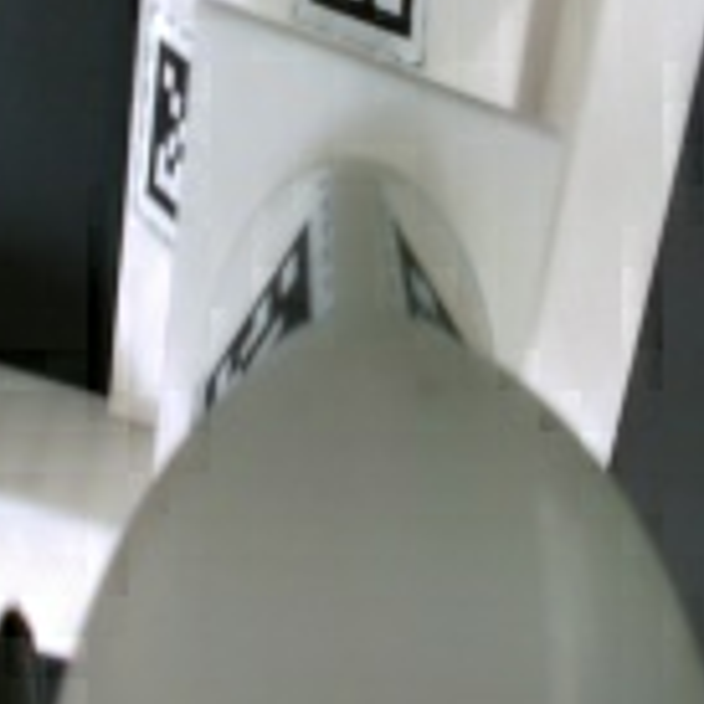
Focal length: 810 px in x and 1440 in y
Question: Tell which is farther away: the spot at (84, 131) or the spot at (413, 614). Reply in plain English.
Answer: The spot at (84, 131) is the farther one.

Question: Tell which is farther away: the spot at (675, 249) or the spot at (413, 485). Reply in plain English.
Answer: The spot at (675, 249) is the farther one.

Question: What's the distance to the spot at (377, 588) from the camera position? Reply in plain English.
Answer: I'd say 2.5 inches.

